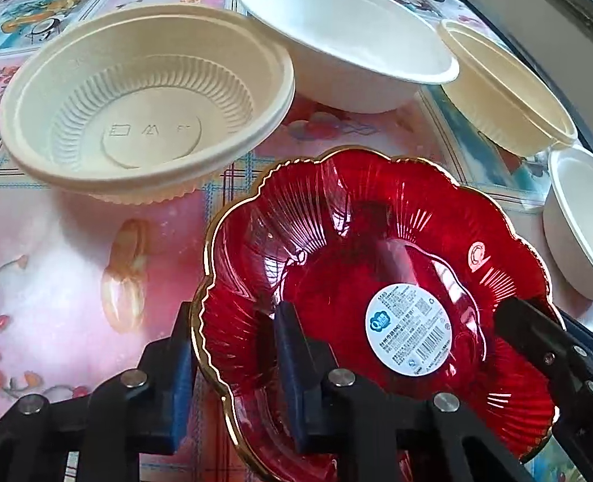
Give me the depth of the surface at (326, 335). 13.8cm
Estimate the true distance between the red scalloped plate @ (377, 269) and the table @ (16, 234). 17.6cm
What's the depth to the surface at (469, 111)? 22.3cm
